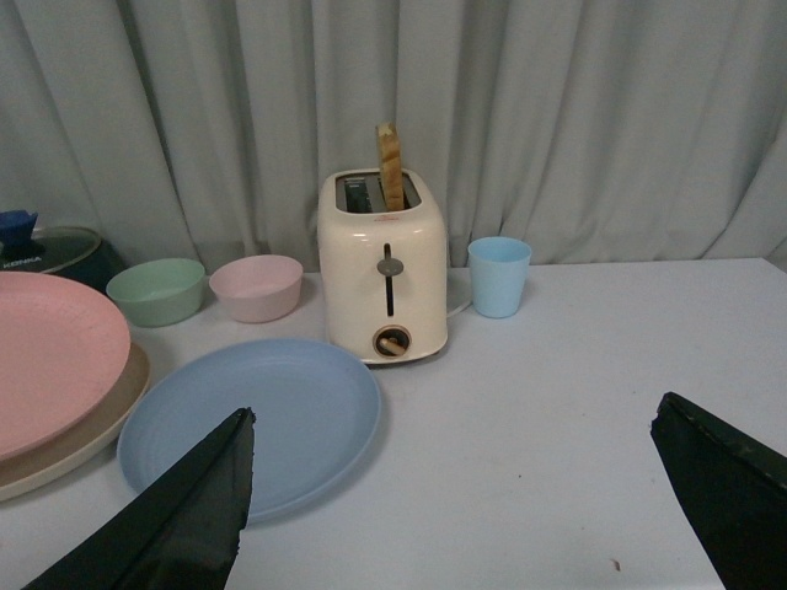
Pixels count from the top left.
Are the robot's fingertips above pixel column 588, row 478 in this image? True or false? True.
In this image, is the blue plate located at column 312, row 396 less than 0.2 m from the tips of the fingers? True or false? false
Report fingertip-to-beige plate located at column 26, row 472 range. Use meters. Distance from the claw tips to the beige plate located at column 26, row 472 is estimated at 0.433 m.
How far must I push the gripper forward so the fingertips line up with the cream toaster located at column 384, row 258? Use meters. Measured along the approach axis, the fingertips are short of the cream toaster located at column 384, row 258 by 0.347 m.
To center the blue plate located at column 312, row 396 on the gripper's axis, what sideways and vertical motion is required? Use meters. To center the blue plate located at column 312, row 396 on the tool axis, the gripper moves 0.091 m left and 0.260 m down.
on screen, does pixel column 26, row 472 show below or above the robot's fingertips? In the picture, pixel column 26, row 472 is below the robot's fingertips.
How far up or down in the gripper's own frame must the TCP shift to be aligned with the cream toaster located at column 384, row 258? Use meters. The gripper's vertical error to the cream toaster located at column 384, row 258, expressed in its own frame, is 0.129 m down.
